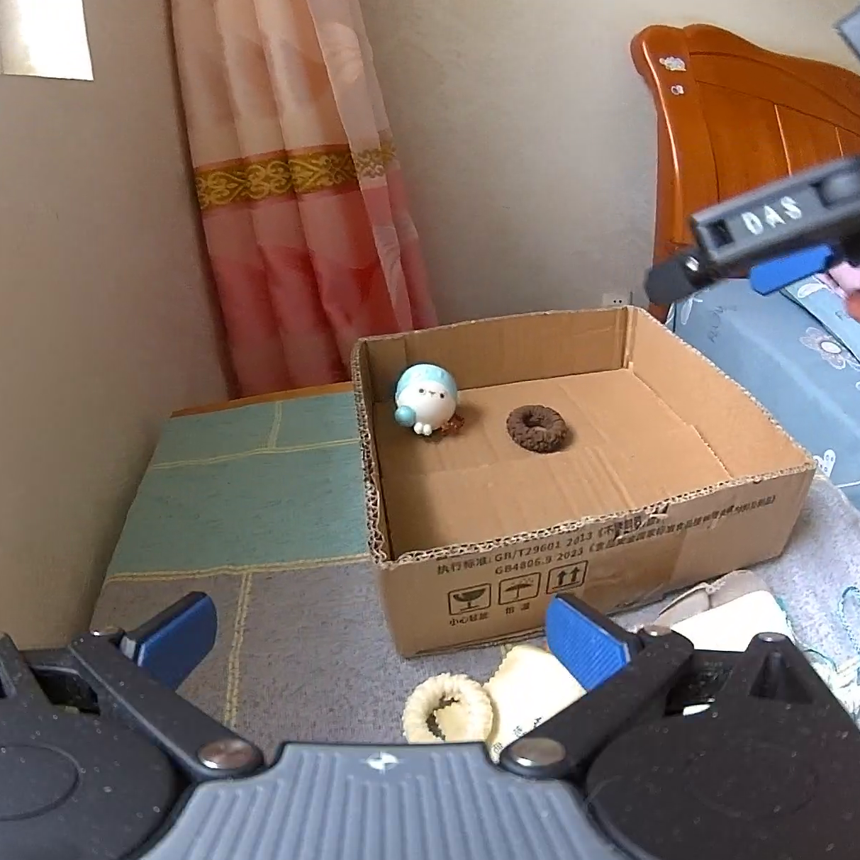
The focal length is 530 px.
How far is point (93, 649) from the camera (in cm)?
8.2
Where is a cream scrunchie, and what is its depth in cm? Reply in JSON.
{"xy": [449, 717], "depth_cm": 23.3}
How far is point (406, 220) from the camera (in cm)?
84.6
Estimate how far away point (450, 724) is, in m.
0.229
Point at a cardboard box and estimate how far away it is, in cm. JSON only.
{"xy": [594, 565], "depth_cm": 23.5}
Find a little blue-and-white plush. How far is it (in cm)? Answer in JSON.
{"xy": [425, 400], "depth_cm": 37.3}
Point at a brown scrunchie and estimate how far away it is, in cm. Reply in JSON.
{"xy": [537, 428], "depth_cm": 38.5}
